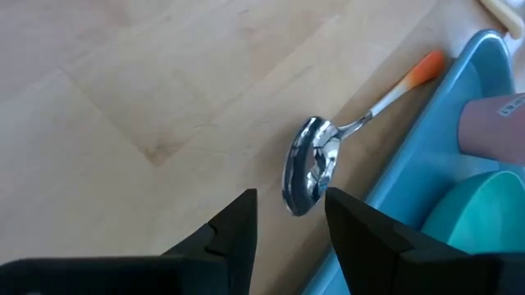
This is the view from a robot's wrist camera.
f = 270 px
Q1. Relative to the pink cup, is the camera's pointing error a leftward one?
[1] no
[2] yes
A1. 2

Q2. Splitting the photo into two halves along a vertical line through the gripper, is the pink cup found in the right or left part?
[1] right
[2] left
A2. 1

